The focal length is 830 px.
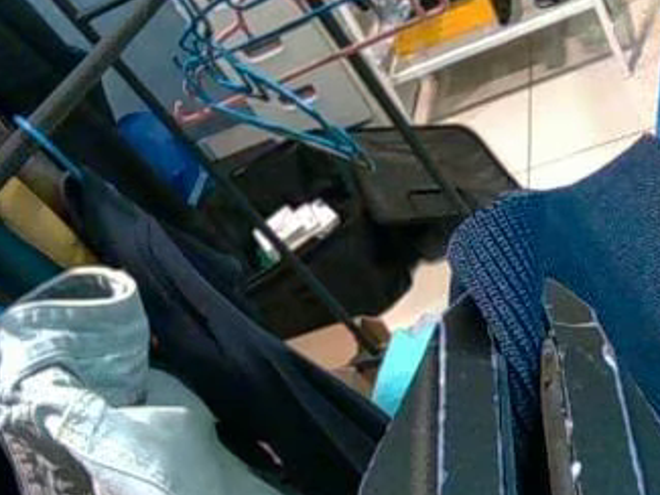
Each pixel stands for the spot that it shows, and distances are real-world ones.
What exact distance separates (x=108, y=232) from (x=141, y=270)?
3.8 cm

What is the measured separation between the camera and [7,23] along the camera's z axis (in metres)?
0.731

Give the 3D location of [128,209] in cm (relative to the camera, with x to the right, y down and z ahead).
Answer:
(-13.9, -2.7, 60.3)

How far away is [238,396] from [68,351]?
11.4 centimetres

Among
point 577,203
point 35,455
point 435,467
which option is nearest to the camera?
point 435,467

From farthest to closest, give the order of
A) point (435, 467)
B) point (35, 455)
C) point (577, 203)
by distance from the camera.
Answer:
point (35, 455), point (577, 203), point (435, 467)

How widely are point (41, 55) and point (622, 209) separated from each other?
0.701 meters

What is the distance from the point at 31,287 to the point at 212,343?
0.469 feet

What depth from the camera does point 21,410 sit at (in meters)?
0.495

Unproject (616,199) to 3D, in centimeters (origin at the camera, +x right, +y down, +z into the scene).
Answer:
(4.7, -0.8, 13.2)

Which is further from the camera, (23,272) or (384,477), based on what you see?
(23,272)

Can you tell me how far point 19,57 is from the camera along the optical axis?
28.78 inches

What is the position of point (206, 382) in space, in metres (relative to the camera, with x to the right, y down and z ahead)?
(-0.081, 0.090, 0.575)

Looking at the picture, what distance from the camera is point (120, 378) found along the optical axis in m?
0.531

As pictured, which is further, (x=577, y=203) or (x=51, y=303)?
(x=51, y=303)

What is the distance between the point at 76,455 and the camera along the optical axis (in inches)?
18.88

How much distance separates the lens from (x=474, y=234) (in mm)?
99

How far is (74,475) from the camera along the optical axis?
1.684 feet

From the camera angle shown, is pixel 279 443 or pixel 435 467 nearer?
pixel 435 467

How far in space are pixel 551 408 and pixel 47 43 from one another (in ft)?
2.471

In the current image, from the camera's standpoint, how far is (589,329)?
0.083m

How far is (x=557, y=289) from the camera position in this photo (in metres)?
0.092
